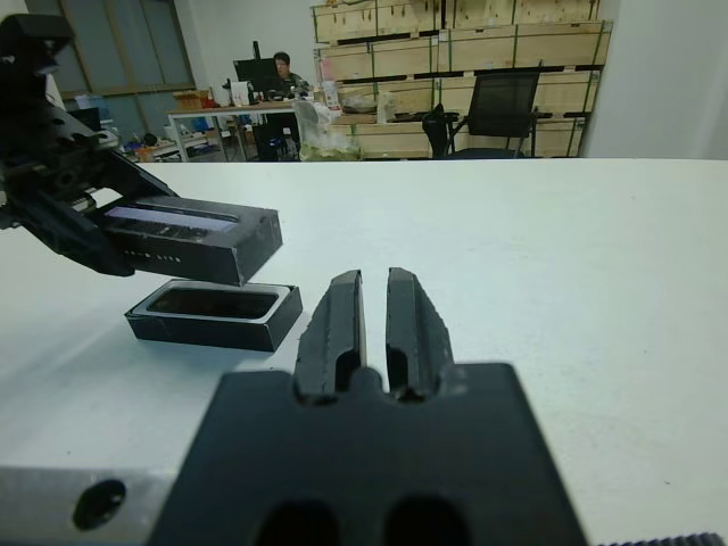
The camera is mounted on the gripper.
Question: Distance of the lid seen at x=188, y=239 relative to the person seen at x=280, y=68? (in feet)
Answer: They're about 13.7 ft apart.

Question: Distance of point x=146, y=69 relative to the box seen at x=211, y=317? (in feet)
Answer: They're about 18.1 ft apart.

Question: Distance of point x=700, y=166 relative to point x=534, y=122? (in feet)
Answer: They're about 6.4 ft apart.

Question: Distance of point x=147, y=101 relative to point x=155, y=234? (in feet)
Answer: They're about 17.7 ft apart.

